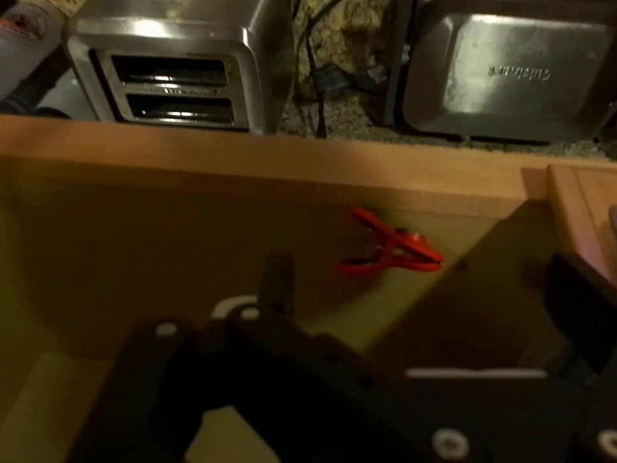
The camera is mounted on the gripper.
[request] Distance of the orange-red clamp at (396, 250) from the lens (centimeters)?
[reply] Its depth is about 30.4 centimeters.
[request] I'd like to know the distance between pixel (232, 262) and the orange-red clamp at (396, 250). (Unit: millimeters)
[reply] approx 123 millimeters
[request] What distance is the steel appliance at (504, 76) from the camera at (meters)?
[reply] Approximately 0.589 meters.
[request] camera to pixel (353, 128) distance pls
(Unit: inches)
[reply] I'd estimate 30.5 inches.
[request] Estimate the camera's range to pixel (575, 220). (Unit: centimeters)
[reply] Approximately 23.2 centimeters.
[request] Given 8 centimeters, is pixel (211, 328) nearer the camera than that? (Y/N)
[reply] N
